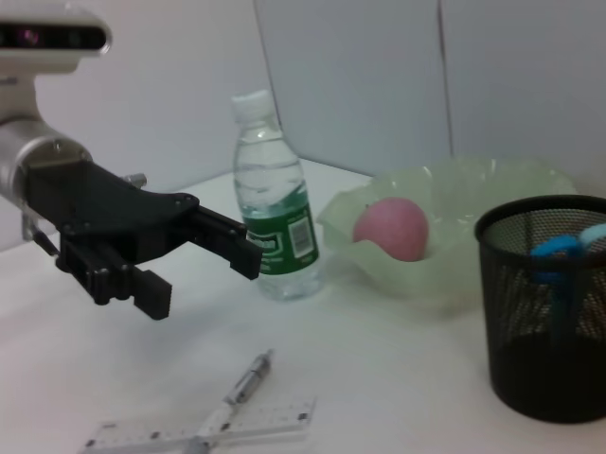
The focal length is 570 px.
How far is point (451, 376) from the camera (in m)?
0.375
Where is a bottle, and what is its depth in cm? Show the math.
Pixel: (270, 180)
Endpoints: (248, 94), (296, 298)
Span in pixels = sqrt((296 - 248)^2 + (298 - 94)^2) = 210 px
True span ≈ 17.9 cm
Distance from the camera = focal length * true span / span in pixels = 570 * 17.9 / 210 = 48.6 cm
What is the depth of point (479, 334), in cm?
41.0
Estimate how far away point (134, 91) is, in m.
0.822
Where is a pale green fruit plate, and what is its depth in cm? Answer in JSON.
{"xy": [457, 189], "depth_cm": 57.1}
